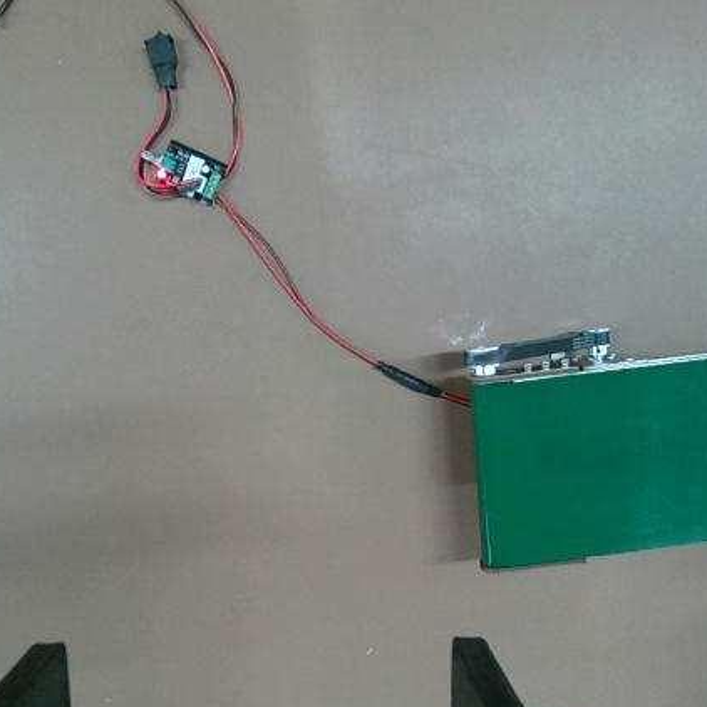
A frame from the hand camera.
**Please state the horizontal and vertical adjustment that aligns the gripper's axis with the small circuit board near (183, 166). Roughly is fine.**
The gripper should go 0.09 metres to the left and 0.22 metres up.

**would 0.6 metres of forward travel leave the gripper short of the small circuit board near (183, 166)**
No

